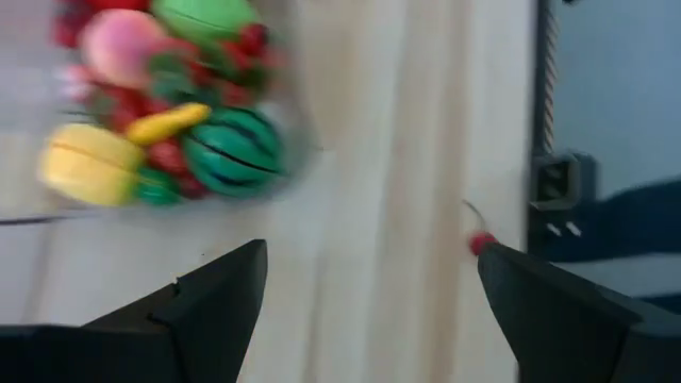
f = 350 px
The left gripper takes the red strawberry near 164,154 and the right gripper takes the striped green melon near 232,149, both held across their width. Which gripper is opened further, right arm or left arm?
right arm

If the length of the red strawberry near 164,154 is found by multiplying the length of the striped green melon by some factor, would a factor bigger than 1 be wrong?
yes

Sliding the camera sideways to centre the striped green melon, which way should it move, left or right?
left

